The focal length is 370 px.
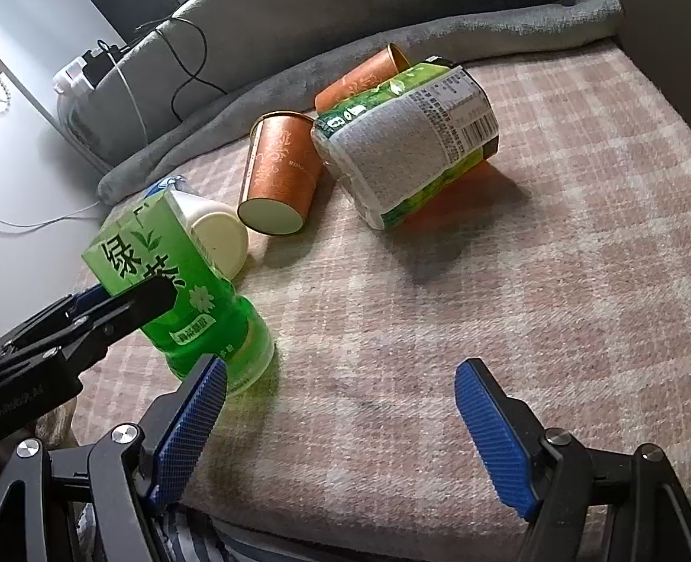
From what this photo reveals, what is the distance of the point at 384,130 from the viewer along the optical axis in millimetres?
183

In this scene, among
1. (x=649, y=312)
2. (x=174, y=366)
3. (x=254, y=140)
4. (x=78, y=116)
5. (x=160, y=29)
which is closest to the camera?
(x=649, y=312)

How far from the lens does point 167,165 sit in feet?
1.667

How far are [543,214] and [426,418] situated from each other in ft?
0.442

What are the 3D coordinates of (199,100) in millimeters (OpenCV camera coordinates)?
(-213, -262, 455)

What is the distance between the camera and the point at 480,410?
0.095 metres

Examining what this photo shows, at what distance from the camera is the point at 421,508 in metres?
0.142

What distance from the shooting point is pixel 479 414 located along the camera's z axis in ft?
0.314

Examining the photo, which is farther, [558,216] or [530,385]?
[558,216]

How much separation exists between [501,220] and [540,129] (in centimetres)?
9.6

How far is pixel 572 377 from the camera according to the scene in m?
0.141

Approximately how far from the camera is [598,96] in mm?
216

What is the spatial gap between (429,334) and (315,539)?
136 mm

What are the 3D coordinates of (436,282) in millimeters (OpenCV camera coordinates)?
(52, 1, 203)

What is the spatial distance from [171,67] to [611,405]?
58.2 centimetres

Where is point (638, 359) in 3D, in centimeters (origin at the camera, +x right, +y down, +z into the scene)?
(13.7, 3.9, 12.7)

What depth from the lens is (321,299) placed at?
23.7 centimetres

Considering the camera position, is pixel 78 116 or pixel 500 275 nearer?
pixel 500 275

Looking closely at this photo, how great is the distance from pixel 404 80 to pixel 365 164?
0.064 meters

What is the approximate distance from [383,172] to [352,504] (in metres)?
0.172

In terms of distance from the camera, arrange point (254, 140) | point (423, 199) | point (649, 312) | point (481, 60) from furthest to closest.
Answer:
point (481, 60)
point (254, 140)
point (423, 199)
point (649, 312)

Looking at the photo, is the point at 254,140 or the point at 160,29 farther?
the point at 160,29

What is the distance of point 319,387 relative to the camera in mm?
202
